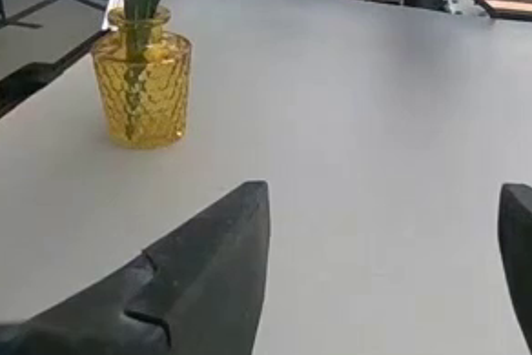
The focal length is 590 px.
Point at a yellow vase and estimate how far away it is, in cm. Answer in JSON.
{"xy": [139, 53], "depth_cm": 43.4}
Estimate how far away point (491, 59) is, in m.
0.682
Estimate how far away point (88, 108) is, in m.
0.508
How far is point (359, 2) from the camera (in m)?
0.838
